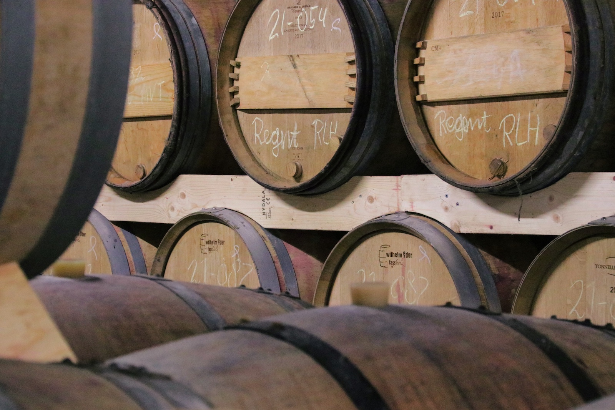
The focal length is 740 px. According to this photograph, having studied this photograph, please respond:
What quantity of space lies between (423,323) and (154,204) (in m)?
2.69

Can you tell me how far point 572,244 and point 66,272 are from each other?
1679 millimetres

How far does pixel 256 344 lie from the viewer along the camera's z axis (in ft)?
4.70

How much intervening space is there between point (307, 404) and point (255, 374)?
10 cm

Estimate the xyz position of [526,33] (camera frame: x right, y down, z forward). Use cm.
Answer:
(77, -60, 261)

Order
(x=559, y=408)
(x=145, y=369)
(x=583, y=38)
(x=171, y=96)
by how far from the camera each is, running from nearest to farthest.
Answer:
1. (x=145, y=369)
2. (x=559, y=408)
3. (x=583, y=38)
4. (x=171, y=96)

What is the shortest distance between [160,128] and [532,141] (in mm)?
2103

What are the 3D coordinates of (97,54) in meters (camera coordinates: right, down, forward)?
(-0.31, -0.23, 1.11)

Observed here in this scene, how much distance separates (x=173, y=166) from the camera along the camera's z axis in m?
3.86

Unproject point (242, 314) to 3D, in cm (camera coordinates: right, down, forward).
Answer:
(-21, 35, 238)

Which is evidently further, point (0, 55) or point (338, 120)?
point (338, 120)

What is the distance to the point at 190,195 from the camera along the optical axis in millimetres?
3889

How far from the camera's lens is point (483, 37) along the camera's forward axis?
9.02ft

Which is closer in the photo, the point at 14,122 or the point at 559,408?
the point at 14,122

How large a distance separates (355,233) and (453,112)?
640mm

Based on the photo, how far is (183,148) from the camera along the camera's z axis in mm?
3832

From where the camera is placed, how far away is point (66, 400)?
3.09 feet

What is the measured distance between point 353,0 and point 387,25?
0.22 m

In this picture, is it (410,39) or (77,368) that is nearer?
(77,368)

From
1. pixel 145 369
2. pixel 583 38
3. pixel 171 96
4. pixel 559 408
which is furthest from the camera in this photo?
pixel 171 96

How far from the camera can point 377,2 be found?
3.15 m

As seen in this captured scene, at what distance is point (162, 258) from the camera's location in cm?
388

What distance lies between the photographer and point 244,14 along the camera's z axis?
3570 mm
